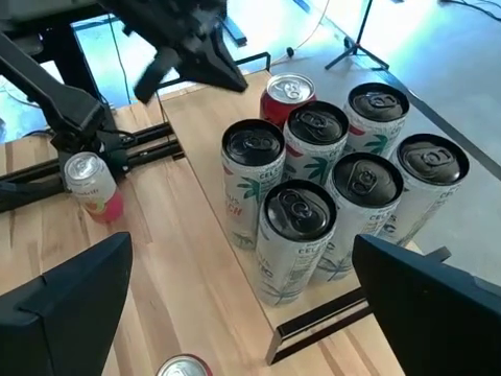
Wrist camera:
> If the red can @ (290, 87) were moved to the opposite side of the gripper, would it then be to the left of the gripper from the camera's view?
Yes
> Suppose a cable pulls the red can @ (290, 87) and the black-topped silver can @ (297, 214) toward the lens at the same speed. Does the red can @ (290, 87) arrive first?
No
